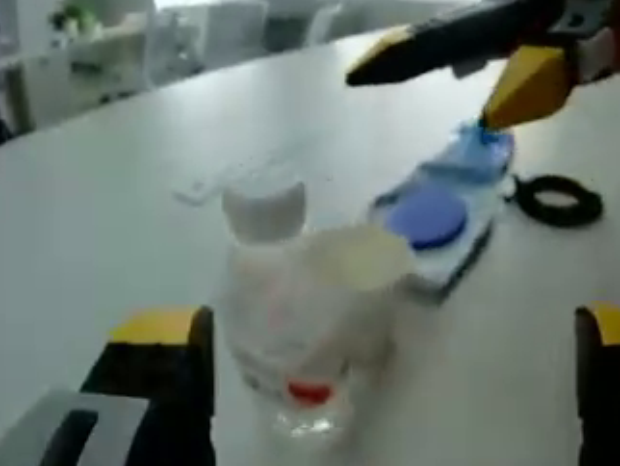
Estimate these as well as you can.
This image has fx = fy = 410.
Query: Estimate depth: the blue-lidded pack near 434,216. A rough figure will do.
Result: 16 inches.
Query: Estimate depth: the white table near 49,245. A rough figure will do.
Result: 17 inches.
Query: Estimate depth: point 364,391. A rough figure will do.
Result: 11 inches.
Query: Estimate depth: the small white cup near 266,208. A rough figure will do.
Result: 6 inches.
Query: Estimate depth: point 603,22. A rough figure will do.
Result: 5 inches.
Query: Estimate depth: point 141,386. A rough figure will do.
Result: 3 inches.
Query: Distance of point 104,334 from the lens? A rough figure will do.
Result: 13 inches.
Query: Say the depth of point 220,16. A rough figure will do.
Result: 94 inches.
